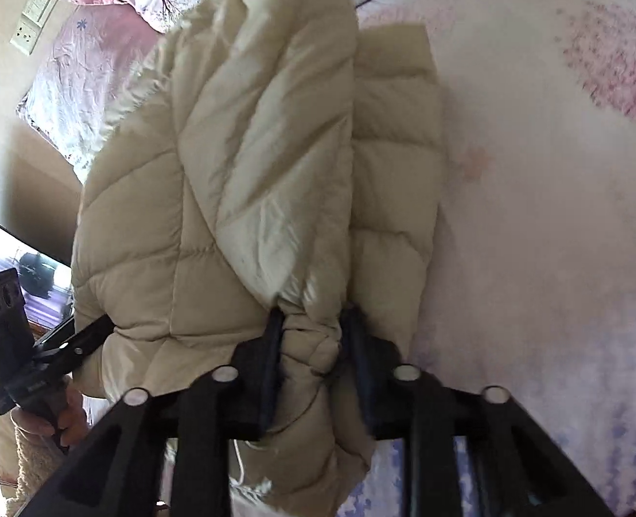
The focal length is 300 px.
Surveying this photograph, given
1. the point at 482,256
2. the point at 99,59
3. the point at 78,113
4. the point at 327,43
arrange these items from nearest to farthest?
the point at 327,43
the point at 482,256
the point at 99,59
the point at 78,113

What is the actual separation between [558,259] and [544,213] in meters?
0.024

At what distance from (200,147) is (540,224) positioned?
0.537 ft

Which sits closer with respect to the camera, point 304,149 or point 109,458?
point 109,458

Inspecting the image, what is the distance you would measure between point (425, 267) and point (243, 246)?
0.077 m

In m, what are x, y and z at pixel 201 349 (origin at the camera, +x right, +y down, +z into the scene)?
(-0.059, 0.047, 0.140)

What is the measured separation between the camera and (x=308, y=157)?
104 mm

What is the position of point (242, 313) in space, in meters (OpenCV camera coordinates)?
(-0.036, 0.027, 0.141)

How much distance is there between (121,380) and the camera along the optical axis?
0.139m

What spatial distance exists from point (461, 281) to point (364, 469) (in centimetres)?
8.9

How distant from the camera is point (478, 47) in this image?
162 mm

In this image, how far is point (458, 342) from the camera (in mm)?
113

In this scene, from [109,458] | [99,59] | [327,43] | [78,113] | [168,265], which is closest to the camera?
[109,458]

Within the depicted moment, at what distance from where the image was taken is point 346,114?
10.6 centimetres

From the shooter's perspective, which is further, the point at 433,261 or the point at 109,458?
the point at 433,261

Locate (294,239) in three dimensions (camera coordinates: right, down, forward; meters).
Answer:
(-0.008, -0.006, 0.104)

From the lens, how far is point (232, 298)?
141mm

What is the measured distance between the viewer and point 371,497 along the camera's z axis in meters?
0.101

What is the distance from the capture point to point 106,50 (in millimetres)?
320

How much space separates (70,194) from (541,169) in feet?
3.551

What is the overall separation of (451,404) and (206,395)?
63 mm

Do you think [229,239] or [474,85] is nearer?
[229,239]

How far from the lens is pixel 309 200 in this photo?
0.104m
